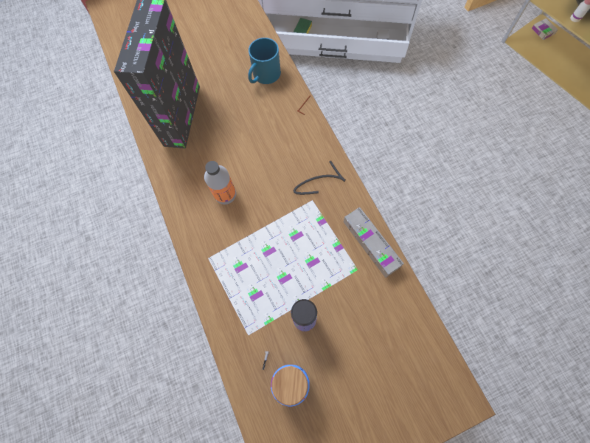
Depth estimate for the can at <304, 314>, please.
78.1 cm from the camera.

So how far away from us is the jar at <290, 385> in this picture?
About 75.9 cm.

I want to know how far the spot at <360, 117> is from the camera.
About 190.4 cm.

